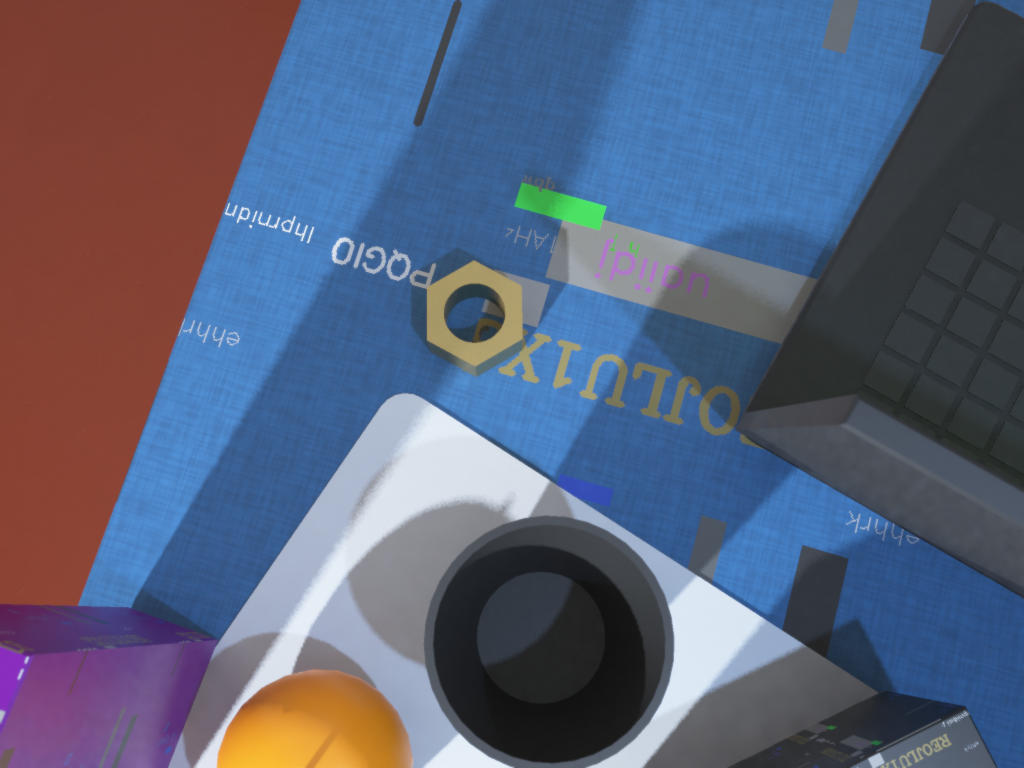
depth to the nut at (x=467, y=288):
0.453 m
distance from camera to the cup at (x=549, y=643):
0.433 m
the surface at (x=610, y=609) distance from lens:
0.418 m
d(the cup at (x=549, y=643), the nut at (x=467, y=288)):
0.147 m
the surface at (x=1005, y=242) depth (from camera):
0.460 m
